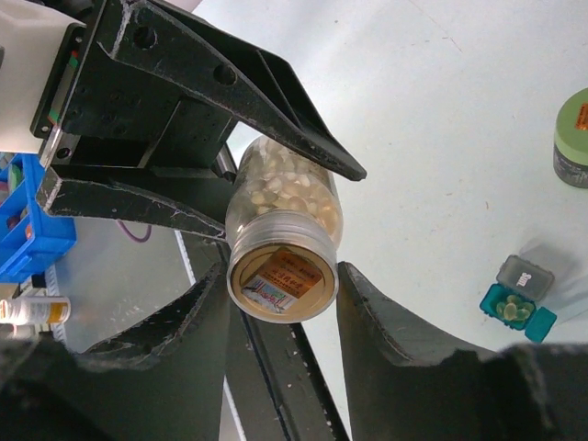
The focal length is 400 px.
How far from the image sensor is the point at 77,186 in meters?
0.159

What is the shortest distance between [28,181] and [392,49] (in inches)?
27.04

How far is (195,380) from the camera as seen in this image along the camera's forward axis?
3.05 inches

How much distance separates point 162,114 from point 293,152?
0.064 meters

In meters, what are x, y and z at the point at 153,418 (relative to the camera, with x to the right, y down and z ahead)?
(-0.021, 0.030, 0.060)

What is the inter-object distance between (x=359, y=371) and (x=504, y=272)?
31.5cm

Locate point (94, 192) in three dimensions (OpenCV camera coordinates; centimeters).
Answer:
(-8.5, -1.2, 16.5)

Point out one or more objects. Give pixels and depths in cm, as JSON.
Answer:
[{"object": "small teal pill box", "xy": [519, 303], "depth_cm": 34.4}]

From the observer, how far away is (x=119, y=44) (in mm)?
131

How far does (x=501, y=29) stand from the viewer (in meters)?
0.406

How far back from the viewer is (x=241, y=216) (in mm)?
151

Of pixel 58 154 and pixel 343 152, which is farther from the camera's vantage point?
pixel 343 152

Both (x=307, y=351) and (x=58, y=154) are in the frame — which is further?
(x=307, y=351)

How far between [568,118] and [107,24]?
287 millimetres

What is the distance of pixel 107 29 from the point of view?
132mm

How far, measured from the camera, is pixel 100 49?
0.140 meters

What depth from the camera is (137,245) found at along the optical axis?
0.663 metres

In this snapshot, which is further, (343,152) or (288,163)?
(343,152)
